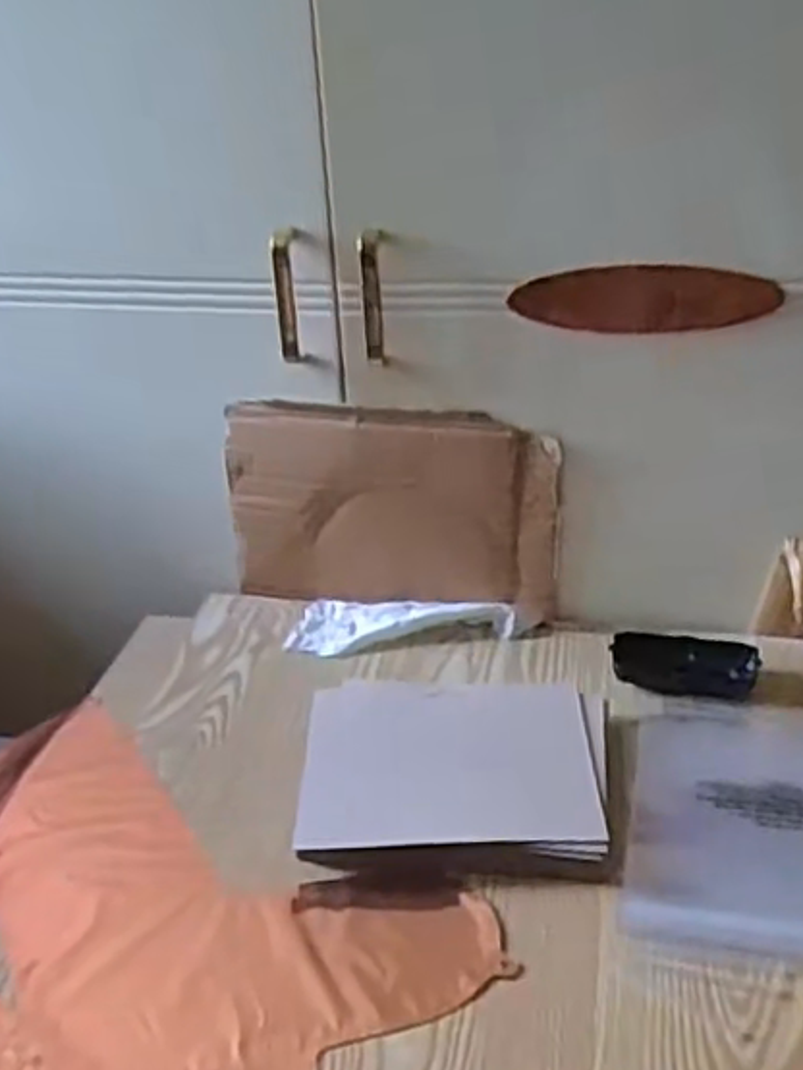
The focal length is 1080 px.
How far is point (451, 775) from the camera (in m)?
0.706
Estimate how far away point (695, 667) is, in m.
0.811
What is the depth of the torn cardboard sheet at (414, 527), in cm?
88.3
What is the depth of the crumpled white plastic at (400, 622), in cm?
89.0
